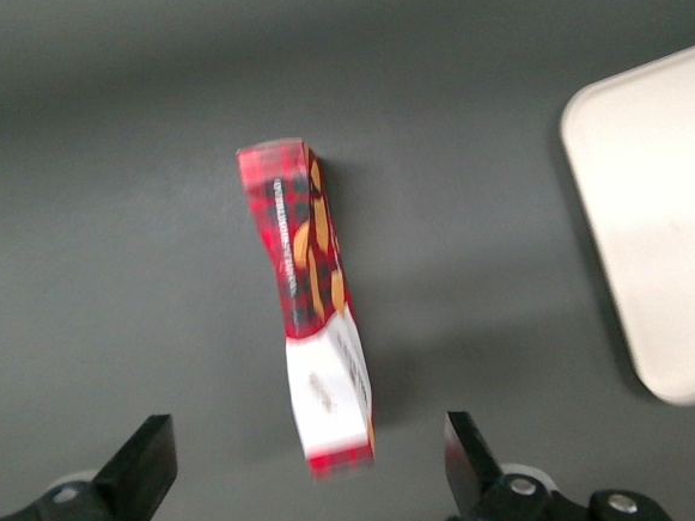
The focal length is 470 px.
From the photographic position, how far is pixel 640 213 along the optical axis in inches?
14.95

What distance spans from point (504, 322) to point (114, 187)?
0.343 meters

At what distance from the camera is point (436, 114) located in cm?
38.0

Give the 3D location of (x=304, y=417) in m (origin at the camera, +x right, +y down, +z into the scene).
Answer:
(-0.026, 0.095, 0.279)

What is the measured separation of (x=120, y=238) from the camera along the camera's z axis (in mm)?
383

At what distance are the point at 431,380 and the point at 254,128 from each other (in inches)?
10.06

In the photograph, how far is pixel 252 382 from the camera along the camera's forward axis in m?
0.386

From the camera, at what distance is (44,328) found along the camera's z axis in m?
0.384

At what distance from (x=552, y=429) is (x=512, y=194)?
0.200 m

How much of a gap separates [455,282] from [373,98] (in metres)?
0.165

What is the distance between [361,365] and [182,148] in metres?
0.227

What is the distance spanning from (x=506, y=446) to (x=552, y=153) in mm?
247

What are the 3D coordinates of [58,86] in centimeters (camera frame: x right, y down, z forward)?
(-23.8, -14.3, 37.7)

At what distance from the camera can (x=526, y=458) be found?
1.274 ft

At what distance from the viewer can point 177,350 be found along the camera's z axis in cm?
38.6

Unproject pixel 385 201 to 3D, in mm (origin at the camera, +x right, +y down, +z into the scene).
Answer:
(31, -49, 383)

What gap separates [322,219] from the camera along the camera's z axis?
340 millimetres

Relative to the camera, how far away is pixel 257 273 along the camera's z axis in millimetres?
384
